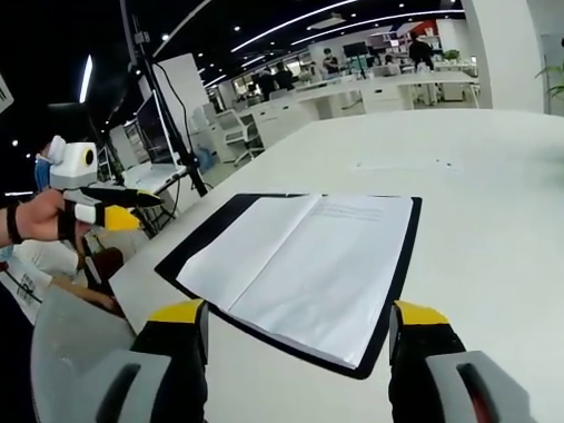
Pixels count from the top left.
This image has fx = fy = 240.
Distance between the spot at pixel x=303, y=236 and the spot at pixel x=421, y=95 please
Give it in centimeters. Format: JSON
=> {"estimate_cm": 462.3}
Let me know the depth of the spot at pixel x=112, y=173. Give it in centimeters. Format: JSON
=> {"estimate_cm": 120.0}
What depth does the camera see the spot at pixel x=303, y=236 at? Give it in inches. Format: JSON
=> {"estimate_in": 15.2}
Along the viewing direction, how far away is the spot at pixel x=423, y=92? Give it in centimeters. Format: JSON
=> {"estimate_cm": 344.7}
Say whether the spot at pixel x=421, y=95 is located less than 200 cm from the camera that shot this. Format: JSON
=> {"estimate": false}
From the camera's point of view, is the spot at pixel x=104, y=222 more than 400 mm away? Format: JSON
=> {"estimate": false}
